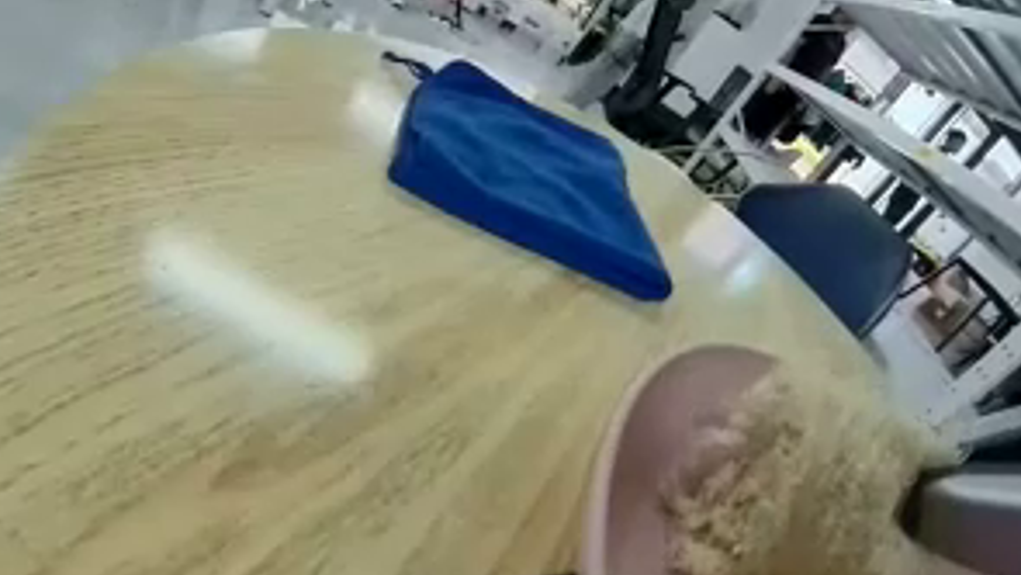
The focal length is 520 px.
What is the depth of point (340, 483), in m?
0.11
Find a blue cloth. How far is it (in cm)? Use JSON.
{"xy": [486, 157], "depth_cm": 24.4}
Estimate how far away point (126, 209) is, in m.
0.12
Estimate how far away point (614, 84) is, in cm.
291.3
